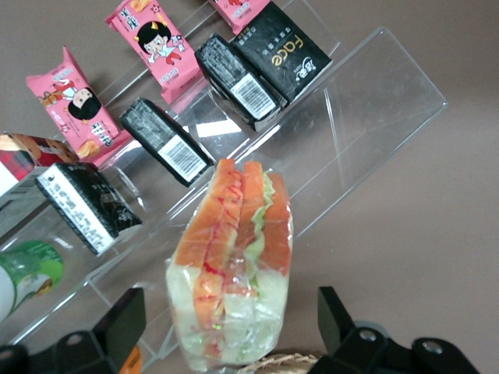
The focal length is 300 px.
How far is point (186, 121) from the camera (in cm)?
34.8
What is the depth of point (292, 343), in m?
0.37
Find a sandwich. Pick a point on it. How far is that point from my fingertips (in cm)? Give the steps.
Where the fingertips would meet: at (234, 290), depth ~ 15.5 cm
Sandwich: at (231, 275), depth ~ 11.6 cm
Forward = object depth - fingertip depth = 11.6 - 15.5 = -3.9 cm
Right of the fingertips ~ 0.2 cm
Down from the fingertips ~ -1.9 cm
Total distance = sqrt(forward**2 + right**2 + down**2) = sqrt((-3.9)**2 + 0.2**2 + (-1.9)**2) = 4.3 cm
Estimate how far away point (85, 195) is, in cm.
22.3
